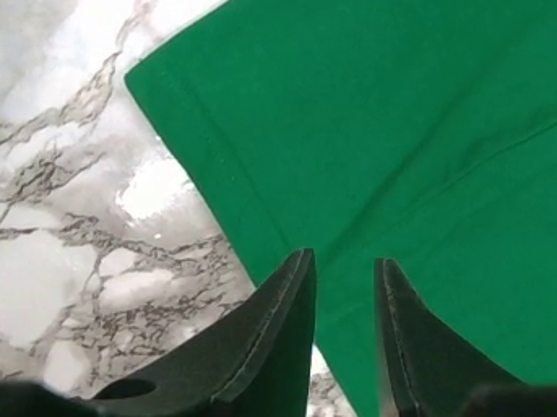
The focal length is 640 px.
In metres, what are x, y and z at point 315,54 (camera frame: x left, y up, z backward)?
(-0.015, 0.060, -0.245)

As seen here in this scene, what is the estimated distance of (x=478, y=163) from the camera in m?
0.25

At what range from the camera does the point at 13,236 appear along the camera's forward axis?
0.28 m

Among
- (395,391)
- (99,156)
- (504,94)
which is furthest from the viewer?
(99,156)

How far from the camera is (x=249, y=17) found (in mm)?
245

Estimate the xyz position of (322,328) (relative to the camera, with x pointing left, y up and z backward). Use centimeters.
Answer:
(-1.9, -5.1, -27.5)

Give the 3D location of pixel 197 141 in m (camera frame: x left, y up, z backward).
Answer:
(0.031, 0.027, -0.258)

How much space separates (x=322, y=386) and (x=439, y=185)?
106 millimetres

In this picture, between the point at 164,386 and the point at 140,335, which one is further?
the point at 140,335

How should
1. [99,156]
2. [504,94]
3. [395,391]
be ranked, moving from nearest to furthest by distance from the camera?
[395,391]
[504,94]
[99,156]

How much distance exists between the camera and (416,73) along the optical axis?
0.797 ft

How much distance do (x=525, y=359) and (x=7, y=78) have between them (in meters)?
0.25

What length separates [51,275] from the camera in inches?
11.17

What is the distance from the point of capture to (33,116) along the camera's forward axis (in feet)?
0.87

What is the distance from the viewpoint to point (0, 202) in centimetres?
27.7

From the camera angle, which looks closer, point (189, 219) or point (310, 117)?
point (310, 117)

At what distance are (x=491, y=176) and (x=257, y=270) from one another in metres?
0.10

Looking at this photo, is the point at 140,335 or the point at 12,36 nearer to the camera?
the point at 12,36

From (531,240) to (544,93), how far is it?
62 mm

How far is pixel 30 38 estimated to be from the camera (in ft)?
0.85

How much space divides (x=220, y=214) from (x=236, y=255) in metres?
0.02

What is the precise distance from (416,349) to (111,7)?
0.683 ft

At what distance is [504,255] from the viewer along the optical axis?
0.26 meters
